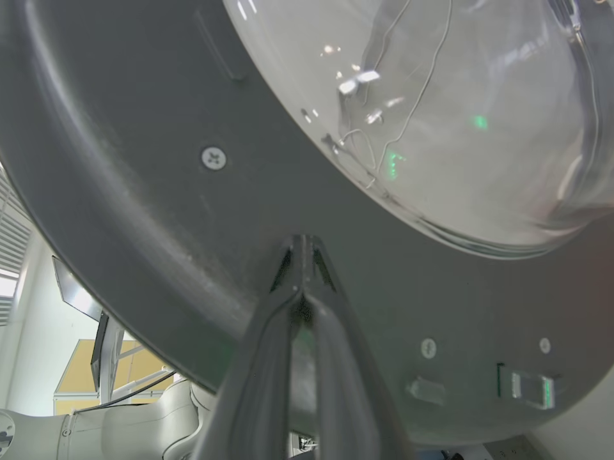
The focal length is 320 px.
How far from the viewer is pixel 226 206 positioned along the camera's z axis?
0.116 metres

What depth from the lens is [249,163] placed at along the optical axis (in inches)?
4.82

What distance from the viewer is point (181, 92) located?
11.3cm

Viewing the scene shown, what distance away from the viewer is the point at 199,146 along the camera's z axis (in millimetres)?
115

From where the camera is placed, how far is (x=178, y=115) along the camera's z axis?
0.112 meters

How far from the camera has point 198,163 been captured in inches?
4.48

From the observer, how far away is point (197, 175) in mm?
113
